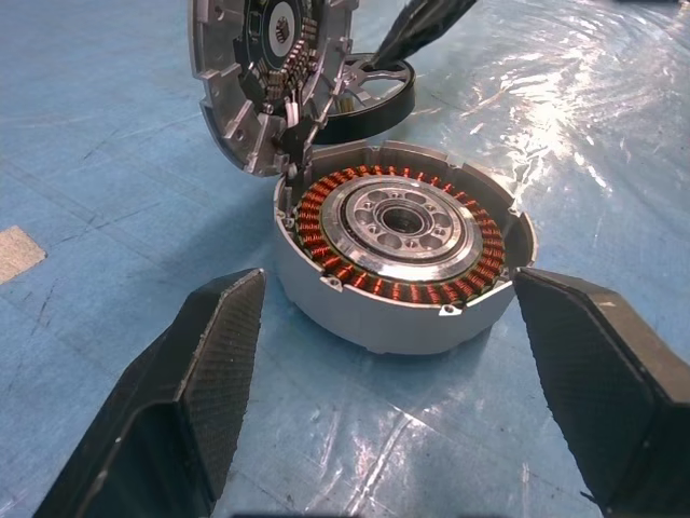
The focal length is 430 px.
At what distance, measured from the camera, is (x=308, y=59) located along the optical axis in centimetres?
14.7

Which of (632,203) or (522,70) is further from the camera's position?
(522,70)

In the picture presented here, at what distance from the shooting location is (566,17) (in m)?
0.509

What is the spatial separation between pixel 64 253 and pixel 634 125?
0.369m

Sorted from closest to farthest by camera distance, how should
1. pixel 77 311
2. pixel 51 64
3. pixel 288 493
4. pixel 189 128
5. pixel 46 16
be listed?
pixel 288 493 → pixel 77 311 → pixel 189 128 → pixel 51 64 → pixel 46 16

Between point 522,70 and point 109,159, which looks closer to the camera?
point 109,159

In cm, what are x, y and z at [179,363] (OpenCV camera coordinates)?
(-2.5, 1.6, 6.5)

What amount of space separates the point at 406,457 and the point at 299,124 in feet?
0.359

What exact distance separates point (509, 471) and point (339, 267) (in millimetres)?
80

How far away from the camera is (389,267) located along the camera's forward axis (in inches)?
5.38

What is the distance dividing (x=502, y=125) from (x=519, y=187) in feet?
0.238

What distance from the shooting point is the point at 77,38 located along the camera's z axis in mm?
298

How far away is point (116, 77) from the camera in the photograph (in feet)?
0.870

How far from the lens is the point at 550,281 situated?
86 millimetres

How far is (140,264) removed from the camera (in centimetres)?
15.9

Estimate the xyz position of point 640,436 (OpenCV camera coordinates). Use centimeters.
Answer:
(4.4, 2.7, 6.2)

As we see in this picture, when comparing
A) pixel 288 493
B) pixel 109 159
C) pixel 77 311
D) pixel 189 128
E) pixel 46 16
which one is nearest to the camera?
pixel 288 493

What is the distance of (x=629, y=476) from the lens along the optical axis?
0.214 ft

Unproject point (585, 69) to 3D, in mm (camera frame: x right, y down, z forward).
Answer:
(221, -173, 384)

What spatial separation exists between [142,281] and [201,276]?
0.067 ft

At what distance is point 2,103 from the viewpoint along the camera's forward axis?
0.752ft

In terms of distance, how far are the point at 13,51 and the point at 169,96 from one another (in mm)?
116

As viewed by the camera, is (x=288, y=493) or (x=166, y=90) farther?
(x=166, y=90)
